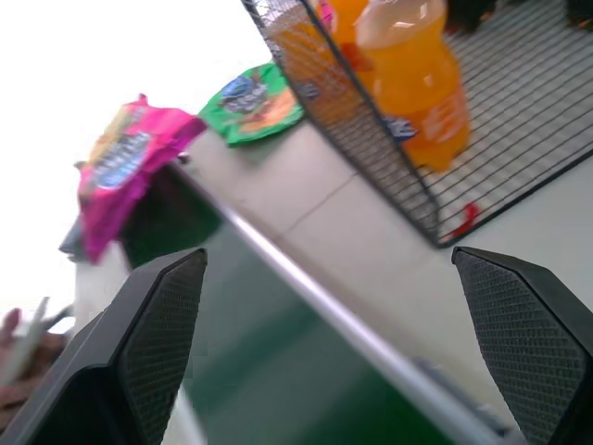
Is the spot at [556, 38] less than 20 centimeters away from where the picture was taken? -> no
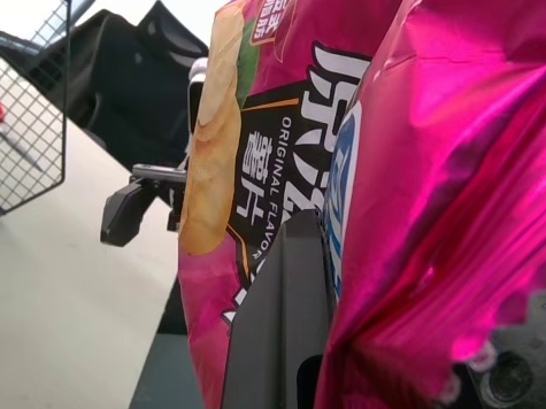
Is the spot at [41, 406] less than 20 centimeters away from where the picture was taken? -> no
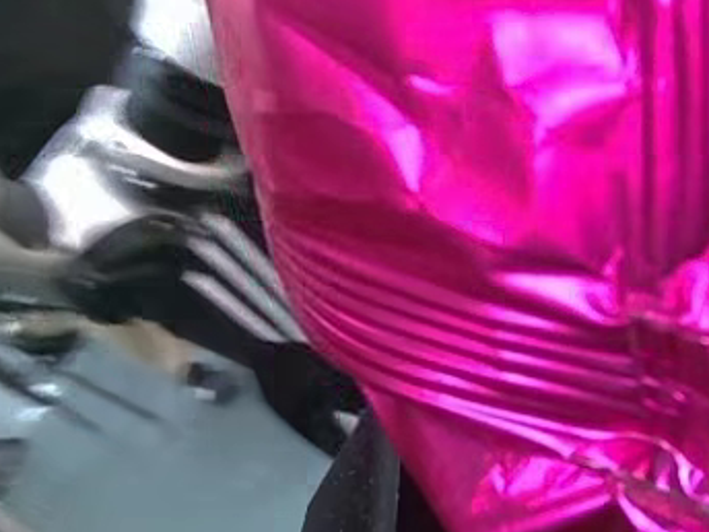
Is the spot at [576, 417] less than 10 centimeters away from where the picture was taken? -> yes
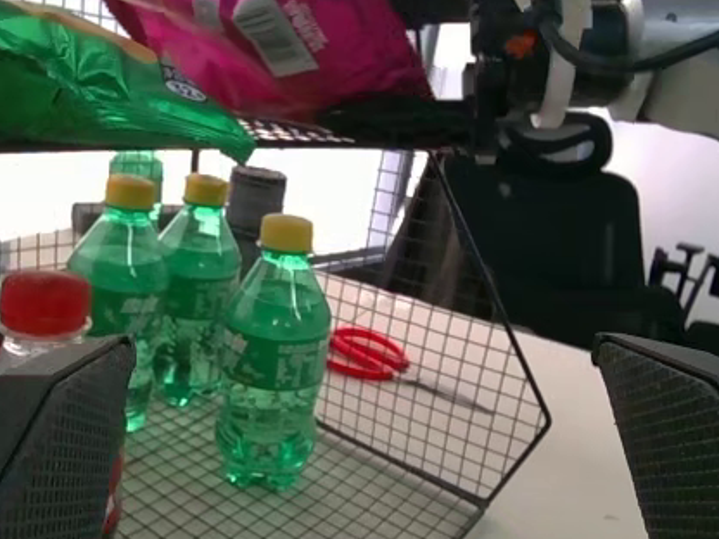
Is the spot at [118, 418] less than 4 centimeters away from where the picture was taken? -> no
